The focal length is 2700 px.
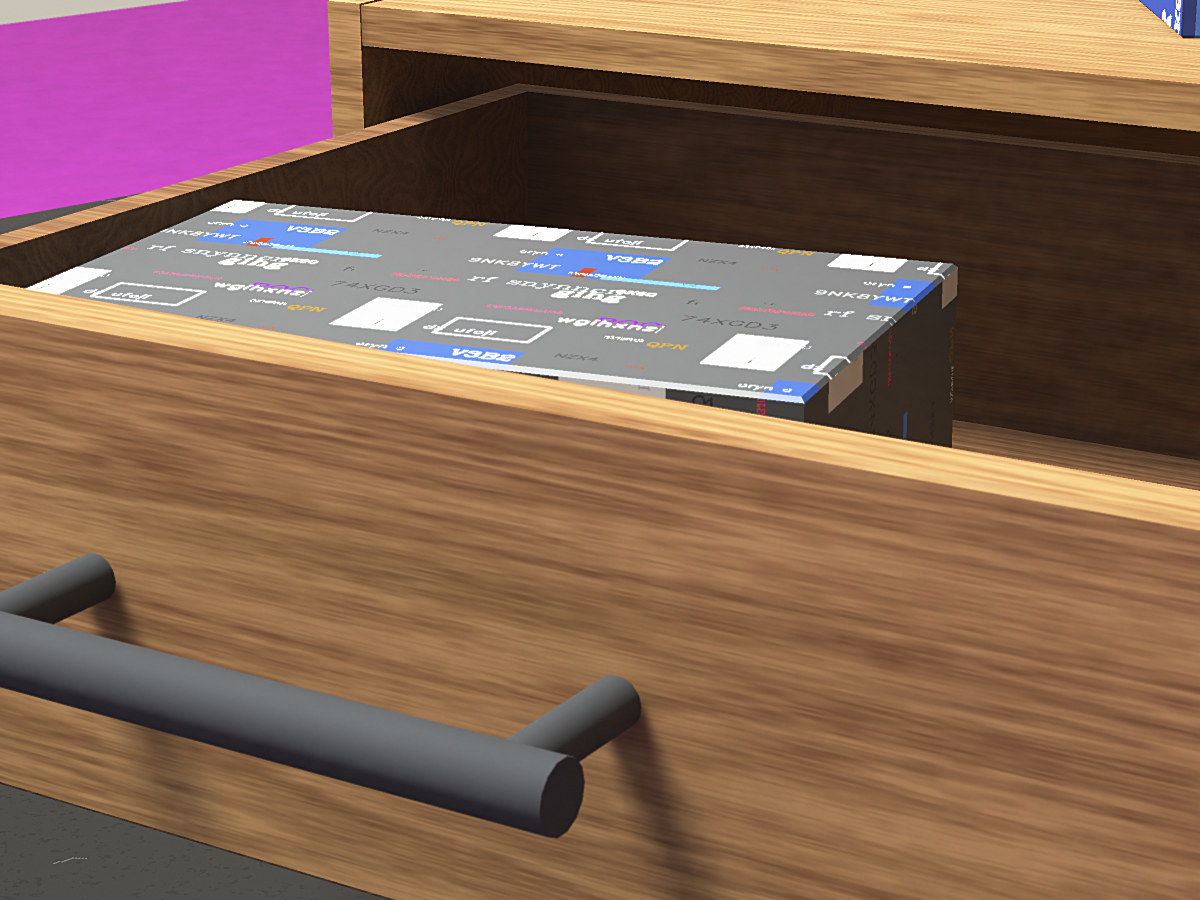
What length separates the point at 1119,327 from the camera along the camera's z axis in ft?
1.994

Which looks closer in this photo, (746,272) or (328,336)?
(328,336)

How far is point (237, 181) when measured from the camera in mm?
584

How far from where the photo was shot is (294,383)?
0.395 meters

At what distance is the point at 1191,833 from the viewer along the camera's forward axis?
13.28 inches

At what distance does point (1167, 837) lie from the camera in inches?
13.35

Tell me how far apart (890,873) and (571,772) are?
1.84 inches

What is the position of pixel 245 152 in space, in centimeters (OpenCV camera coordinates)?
(-62.6, -52.5, 477.3)

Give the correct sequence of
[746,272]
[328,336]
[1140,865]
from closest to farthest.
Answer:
1. [1140,865]
2. [328,336]
3. [746,272]

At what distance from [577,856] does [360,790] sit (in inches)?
1.53

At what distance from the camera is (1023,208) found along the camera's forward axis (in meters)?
0.612

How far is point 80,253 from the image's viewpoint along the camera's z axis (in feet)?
1.787

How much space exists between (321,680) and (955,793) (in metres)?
0.105

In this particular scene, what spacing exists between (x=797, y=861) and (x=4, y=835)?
14.03 inches

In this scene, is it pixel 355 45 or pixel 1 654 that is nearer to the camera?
pixel 1 654

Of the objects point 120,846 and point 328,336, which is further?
point 120,846

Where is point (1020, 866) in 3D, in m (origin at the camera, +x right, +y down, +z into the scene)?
(0.055, 0.054, 0.352)

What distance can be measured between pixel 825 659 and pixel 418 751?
0.055 m

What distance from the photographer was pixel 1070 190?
23.82 inches

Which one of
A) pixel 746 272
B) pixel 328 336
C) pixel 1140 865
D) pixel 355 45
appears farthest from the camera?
pixel 355 45

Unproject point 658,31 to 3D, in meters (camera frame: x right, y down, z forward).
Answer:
(0.013, -0.092, 0.597)

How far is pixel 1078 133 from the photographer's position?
32.48 inches

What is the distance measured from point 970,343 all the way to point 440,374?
10.45 inches
